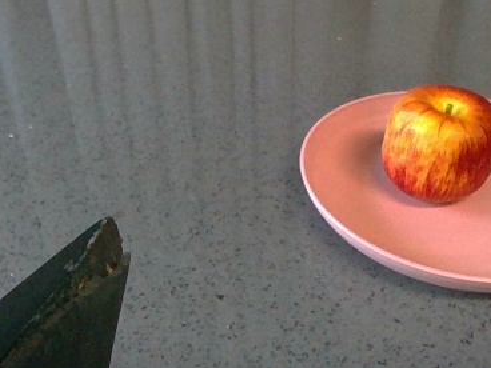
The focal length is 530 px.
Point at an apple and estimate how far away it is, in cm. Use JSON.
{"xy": [440, 146], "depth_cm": 30.2}
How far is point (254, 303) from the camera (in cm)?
27.2
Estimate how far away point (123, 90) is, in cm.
48.1
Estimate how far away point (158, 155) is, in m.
0.389
